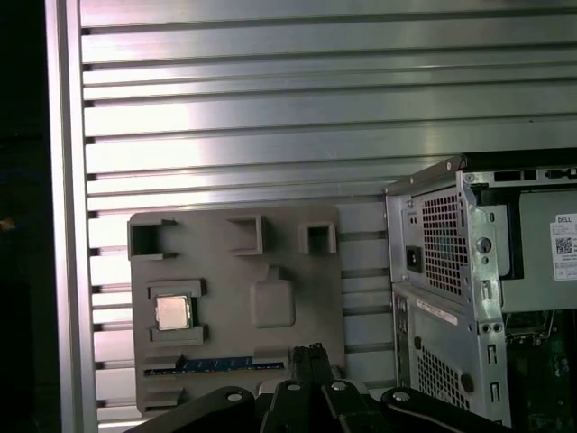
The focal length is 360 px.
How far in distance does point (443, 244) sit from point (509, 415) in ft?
0.395

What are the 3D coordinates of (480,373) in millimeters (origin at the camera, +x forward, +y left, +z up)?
(209, -114, -90)

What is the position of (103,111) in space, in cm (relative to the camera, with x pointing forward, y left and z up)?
(38.3, 20.1, 11.9)

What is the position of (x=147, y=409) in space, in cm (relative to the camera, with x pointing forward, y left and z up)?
(34.7, 13.9, -18.6)

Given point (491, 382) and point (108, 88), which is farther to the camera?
point (108, 88)

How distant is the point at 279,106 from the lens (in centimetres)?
38.8

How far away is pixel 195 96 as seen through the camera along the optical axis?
1.267ft

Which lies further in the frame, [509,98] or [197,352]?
[509,98]

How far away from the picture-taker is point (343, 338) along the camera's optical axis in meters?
0.375

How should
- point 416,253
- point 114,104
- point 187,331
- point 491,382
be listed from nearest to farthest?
point 491,382
point 416,253
point 187,331
point 114,104

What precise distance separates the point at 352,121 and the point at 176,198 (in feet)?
0.682

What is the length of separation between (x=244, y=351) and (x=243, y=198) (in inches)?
6.30

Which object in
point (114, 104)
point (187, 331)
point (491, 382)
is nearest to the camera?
point (491, 382)

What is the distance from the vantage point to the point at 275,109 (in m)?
0.387

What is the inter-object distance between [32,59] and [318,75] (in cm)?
130.3

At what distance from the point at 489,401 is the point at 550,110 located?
0.345 m

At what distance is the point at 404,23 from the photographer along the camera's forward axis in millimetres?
395

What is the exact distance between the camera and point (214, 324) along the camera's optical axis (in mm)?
371

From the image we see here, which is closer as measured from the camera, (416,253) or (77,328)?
(416,253)

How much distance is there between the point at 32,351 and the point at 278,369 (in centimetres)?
123.7

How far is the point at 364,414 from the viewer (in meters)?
0.088

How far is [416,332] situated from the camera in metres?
0.314

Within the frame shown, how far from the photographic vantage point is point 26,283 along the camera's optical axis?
120.2 cm
